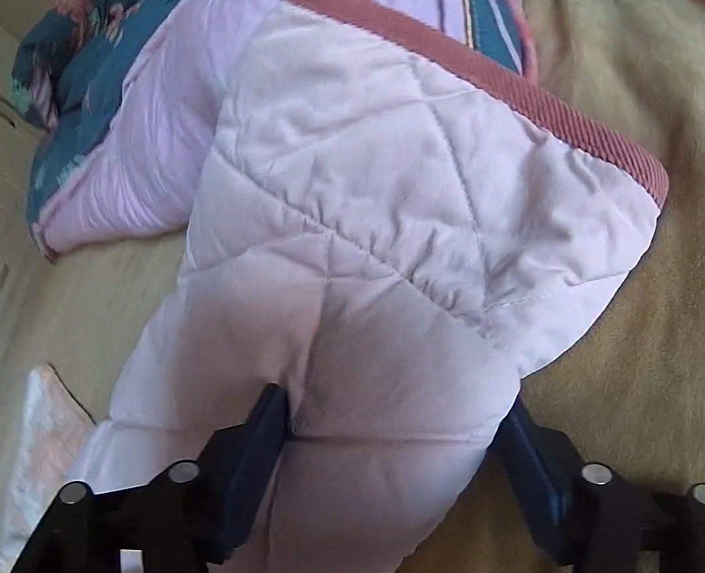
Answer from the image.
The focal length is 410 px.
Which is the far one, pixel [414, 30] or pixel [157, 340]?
Given pixel [414, 30] and pixel [157, 340], the farther one from the lens is pixel [157, 340].

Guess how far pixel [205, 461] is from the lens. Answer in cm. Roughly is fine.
The z-distance from the camera to pixel [205, 461] is 8 cm.

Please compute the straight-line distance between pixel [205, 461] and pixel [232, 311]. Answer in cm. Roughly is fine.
distance from pixel [205, 461] to pixel [232, 311] is roughly 5 cm

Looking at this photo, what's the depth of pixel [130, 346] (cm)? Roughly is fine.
The camera is separated from pixel [130, 346] by 22 cm.

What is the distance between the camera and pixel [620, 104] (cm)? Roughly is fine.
Looking through the camera, pixel [620, 104] is about 12 cm away.

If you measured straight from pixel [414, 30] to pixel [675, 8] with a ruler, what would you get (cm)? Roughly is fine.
The distance separating pixel [414, 30] and pixel [675, 8] is roughly 16 cm.

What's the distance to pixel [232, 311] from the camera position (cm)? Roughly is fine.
Looking through the camera, pixel [232, 311] is about 12 cm away.

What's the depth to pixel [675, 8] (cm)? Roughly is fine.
In this image, the depth of pixel [675, 8] is roughly 12 cm.

